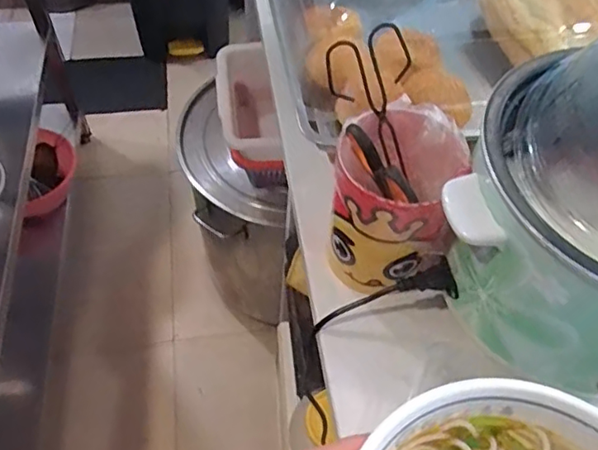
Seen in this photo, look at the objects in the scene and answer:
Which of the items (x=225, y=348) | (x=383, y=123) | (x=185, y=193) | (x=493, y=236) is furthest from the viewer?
(x=185, y=193)

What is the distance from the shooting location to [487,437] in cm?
34.4

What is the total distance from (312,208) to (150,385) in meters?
1.02

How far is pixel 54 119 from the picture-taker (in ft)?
5.49

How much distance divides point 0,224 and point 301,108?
81.8 cm

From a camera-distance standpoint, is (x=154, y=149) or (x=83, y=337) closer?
(x=83, y=337)

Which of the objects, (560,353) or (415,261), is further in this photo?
(415,261)

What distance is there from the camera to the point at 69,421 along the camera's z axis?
1.48m

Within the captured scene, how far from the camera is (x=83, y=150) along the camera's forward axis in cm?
179.0

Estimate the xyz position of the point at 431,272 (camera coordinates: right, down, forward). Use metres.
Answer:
(0.131, 0.047, 0.574)

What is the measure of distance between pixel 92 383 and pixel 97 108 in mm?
854

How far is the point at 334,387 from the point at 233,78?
2.313ft

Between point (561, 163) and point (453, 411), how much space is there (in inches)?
8.82

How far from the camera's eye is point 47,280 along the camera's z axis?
1590 millimetres

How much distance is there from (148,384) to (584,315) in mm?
1264

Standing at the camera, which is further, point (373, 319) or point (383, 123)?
point (373, 319)

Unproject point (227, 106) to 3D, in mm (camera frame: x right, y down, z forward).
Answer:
(-128, -213, 1048)

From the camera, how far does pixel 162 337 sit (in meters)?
1.51

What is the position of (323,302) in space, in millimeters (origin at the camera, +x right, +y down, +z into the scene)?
(27, 85, 638)

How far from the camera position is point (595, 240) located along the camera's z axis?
456 mm

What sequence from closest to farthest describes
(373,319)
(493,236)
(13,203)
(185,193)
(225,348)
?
1. (493,236)
2. (373,319)
3. (13,203)
4. (225,348)
5. (185,193)

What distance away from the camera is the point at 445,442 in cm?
34.3

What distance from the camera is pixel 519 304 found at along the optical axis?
0.48 metres
